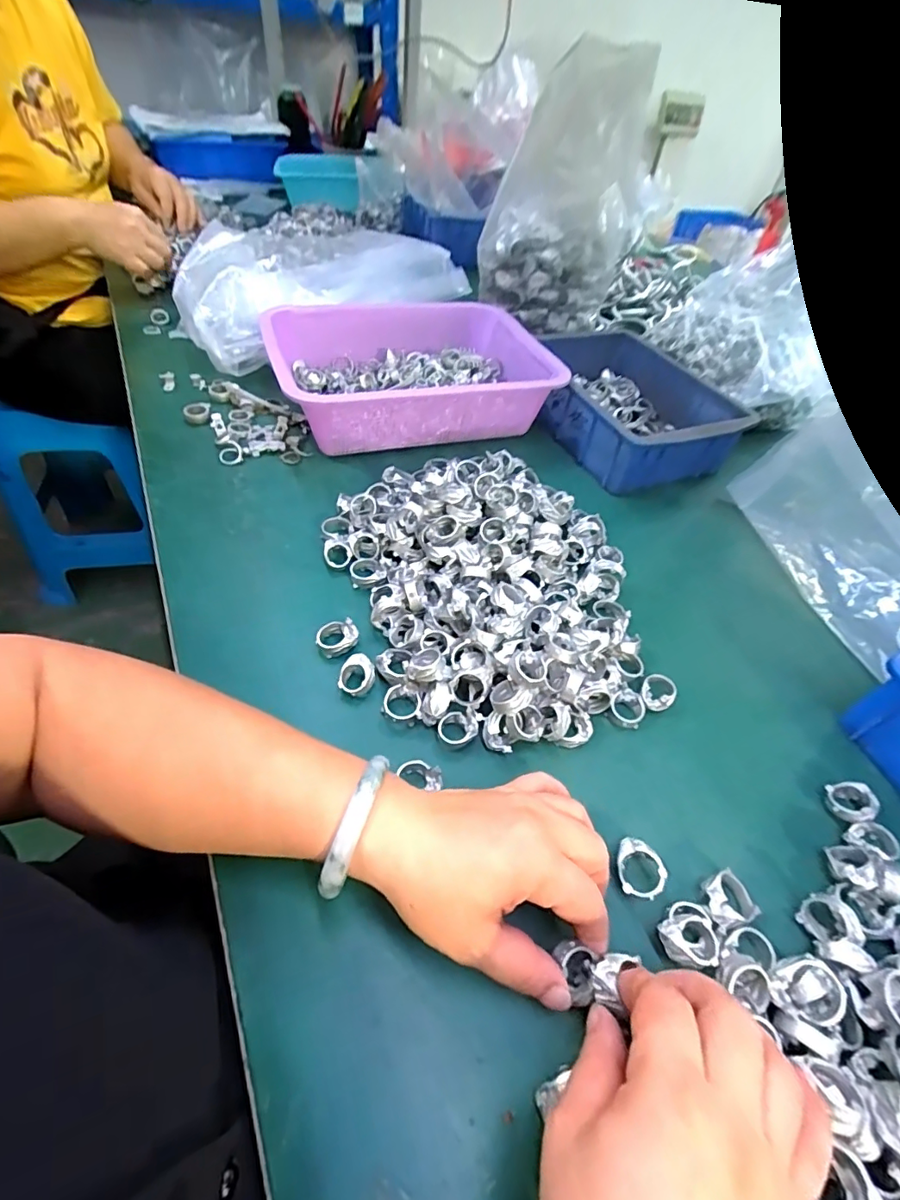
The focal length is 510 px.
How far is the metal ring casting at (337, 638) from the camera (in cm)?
37.3
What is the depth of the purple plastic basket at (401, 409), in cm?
58.8
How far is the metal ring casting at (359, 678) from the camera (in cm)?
35.3
